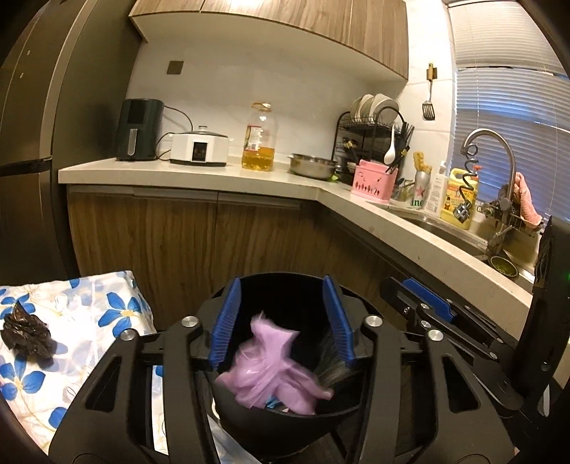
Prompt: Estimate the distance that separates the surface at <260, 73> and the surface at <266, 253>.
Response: 100.3 centimeters

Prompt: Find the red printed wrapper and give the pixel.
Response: Not in this picture

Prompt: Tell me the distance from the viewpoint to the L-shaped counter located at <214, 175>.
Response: 63.2 centimeters

